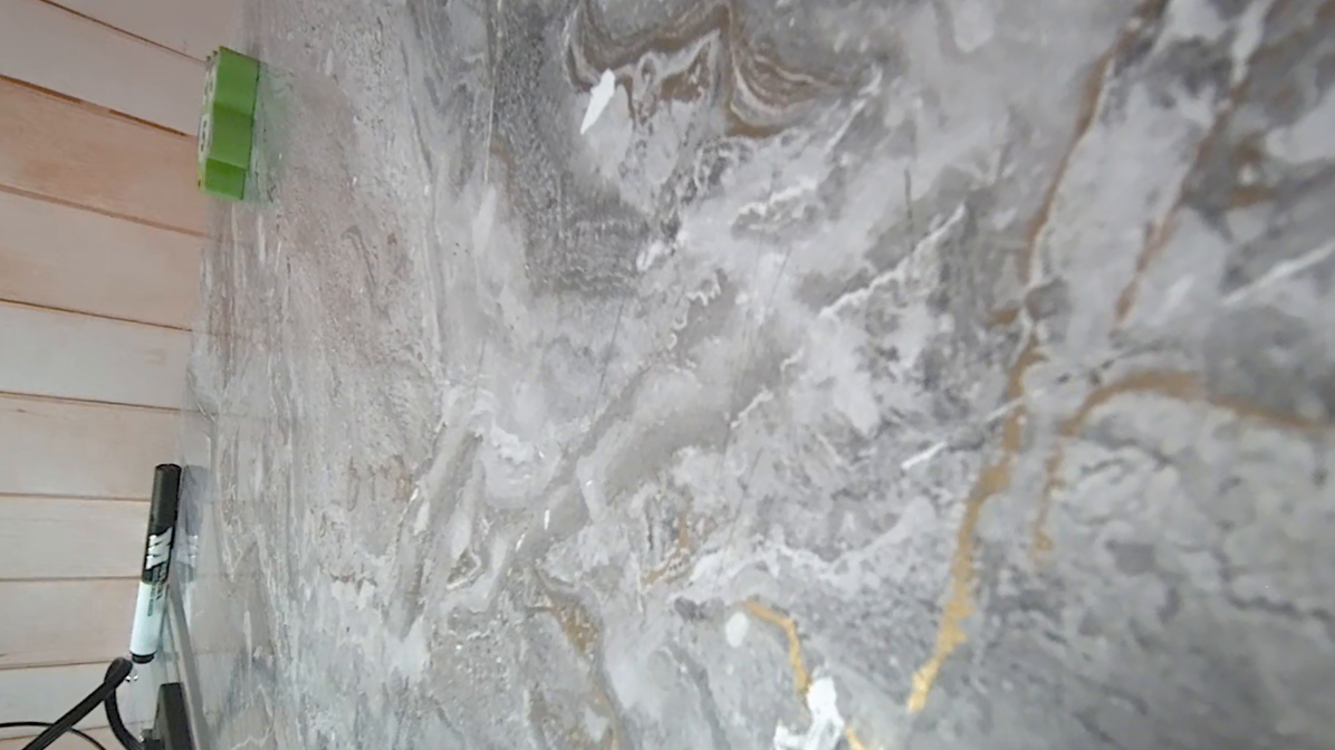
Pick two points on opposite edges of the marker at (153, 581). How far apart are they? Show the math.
Actual size ≈ 14.7 cm
Edge pixels: (141, 663), (171, 463)
Apparent size = √((171 − 141)² + (663 − 463)²) = 202 px
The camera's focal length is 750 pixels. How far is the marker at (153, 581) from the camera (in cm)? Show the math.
Depth = focal length × actual size / apparent size = 750 × 14.7 / 202 = 54.6 cm
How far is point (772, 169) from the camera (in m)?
0.113
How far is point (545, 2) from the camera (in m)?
0.169
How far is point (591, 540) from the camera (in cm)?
14.4
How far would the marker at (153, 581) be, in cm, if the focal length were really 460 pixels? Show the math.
Depth = focal length × actual size / apparent size = 460 × 14.7 / 202 = 33.5 cm
